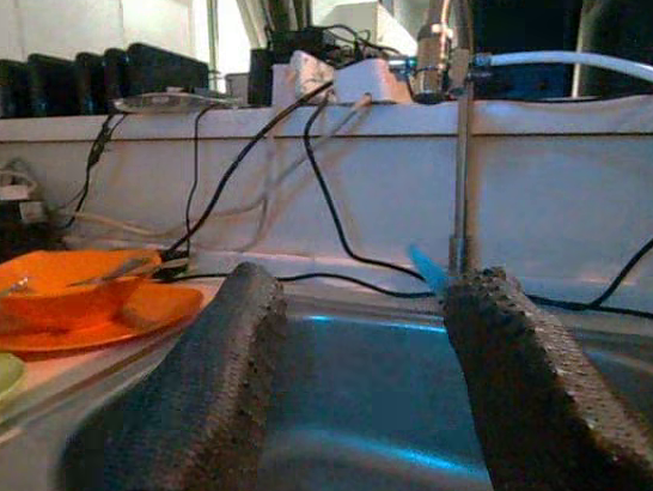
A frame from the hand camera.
How far back from the lens is the spot at (480, 192)? -> about 0.557 m
How much distance lies between the spot at (171, 315) and the spot at (239, 307), point to point? -> about 0.488 m
Depth of the spot at (163, 398) from the viewer? -> about 0.063 m
Quick check: how far is the spot at (551, 264) from the spot at (255, 82)? -> about 0.477 m
Estimate depth: the spot at (551, 264). -> about 0.553 m
